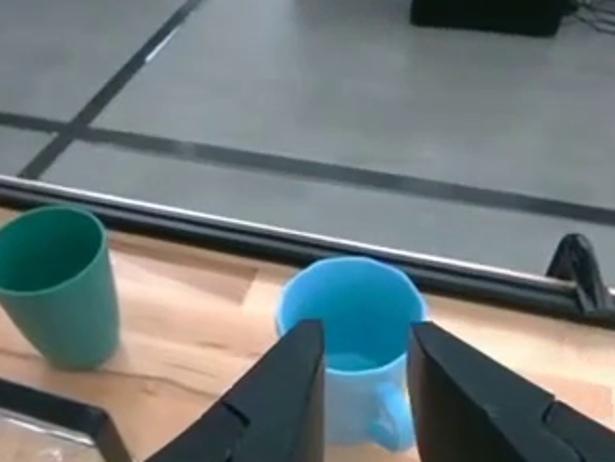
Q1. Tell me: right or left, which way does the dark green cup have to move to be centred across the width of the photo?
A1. right

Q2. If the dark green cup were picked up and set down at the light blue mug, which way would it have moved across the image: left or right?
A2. right

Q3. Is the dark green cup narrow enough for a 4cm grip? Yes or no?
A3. no

